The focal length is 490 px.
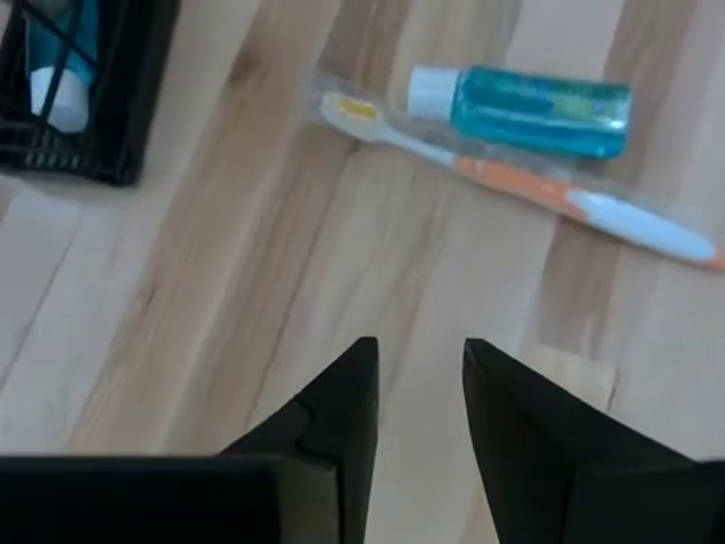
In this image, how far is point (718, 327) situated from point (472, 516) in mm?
121

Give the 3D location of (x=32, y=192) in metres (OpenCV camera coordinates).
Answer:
(-0.172, -0.041, 0.257)

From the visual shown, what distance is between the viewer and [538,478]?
0.065m

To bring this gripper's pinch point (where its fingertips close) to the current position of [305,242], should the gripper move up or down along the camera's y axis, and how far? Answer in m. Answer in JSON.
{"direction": "up", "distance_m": 0.033}

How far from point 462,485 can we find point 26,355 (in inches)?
8.31

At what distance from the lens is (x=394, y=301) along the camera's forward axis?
0.211m

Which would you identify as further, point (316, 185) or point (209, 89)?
point (209, 89)

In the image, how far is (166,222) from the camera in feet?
0.784

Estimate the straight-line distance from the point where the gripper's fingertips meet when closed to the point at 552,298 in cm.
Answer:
11.2

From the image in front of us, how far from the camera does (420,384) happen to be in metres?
0.202

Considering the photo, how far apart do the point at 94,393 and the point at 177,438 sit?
0.047m

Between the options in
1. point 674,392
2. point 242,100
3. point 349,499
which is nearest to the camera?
point 349,499

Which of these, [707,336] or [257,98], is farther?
[257,98]

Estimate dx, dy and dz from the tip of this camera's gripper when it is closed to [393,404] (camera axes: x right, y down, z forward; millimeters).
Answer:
(-1, 36, 93)

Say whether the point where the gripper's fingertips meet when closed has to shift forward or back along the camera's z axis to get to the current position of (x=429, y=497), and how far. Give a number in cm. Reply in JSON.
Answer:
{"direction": "forward", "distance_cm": 8.3}

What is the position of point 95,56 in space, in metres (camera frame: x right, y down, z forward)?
(-0.127, -0.103, 0.235)

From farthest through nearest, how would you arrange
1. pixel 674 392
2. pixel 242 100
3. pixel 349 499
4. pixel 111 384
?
pixel 242 100
pixel 111 384
pixel 674 392
pixel 349 499

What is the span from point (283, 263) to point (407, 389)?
0.258ft

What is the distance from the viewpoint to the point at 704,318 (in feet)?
0.614

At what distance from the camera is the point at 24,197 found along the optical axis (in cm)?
25.7

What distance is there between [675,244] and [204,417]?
20.9cm

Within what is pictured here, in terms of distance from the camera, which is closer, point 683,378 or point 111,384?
point 683,378

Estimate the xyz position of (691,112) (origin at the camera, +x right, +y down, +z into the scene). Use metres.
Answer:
(0.142, -0.069, 0.205)

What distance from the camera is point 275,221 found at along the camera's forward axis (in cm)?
22.9

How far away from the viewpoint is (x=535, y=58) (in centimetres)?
22.4

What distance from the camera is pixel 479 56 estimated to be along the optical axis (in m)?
0.229

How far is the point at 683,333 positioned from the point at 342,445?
0.180 meters
